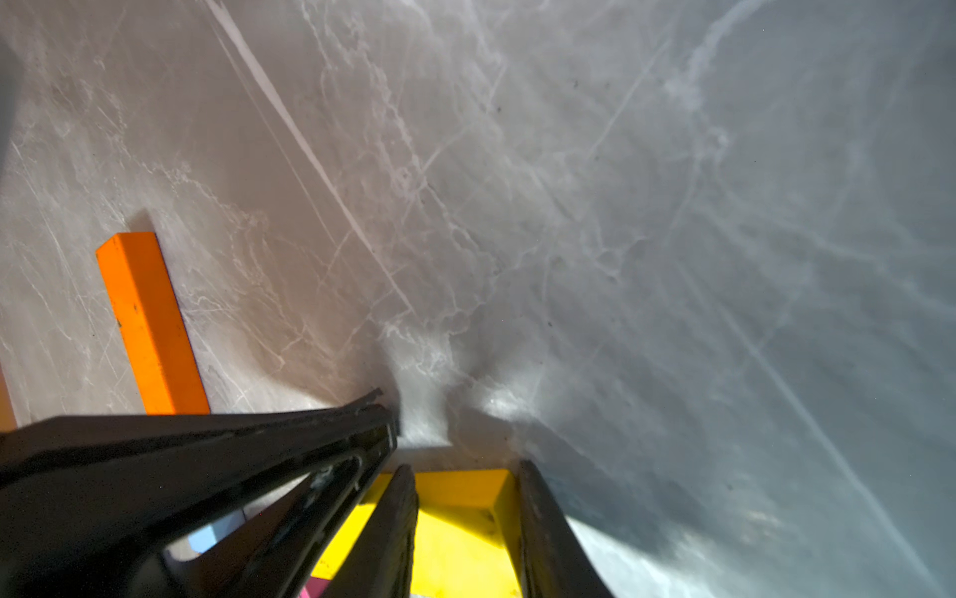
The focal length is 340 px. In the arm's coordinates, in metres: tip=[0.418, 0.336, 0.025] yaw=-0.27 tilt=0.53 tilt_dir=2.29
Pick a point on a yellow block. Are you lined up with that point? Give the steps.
Yellow block: pixel (466, 517)
Going straight down, the gripper lands at: (470, 482)
Gap right in the picture ≈ 0.002 m
Gap up in the picture ≈ -0.005 m
Picture right, in the arm's axes = (cos(yaw), sin(yaw)) = (cos(-0.27), sin(-0.27)) = (0.964, -0.267)
Picture up, in the arm's axes = (-sin(yaw), cos(yaw)) = (0.267, 0.964)
Move = gap right · picture right + gap up · picture up = 0.002 · (0.964, -0.267) + (-0.005) · (0.267, 0.964) = (0.001, -0.005) m
Goal = tip + move = (0.418, 0.336) + (0.001, -0.005) = (0.419, 0.331) m
Length of the move = √(0.001² + (-0.005)²) = 0.005 m
Lined up (within 0.02 m)? 0.005 < 0.02, so yes
